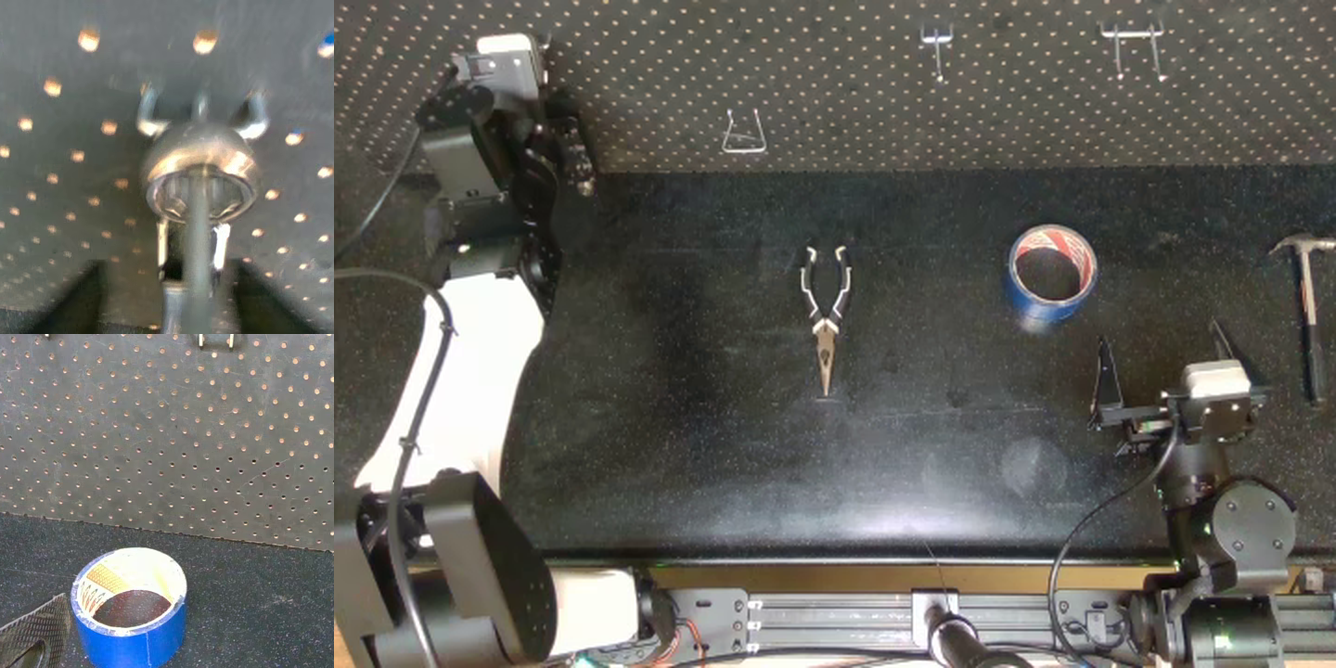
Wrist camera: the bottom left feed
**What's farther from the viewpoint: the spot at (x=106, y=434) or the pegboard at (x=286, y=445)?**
The spot at (x=106, y=434).

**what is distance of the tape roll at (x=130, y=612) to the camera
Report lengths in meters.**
0.284 m.

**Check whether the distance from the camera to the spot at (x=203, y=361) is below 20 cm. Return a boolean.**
False

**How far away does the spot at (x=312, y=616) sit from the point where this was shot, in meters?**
0.268 m.

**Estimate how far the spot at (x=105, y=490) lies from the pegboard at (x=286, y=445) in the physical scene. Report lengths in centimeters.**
21.8 cm.

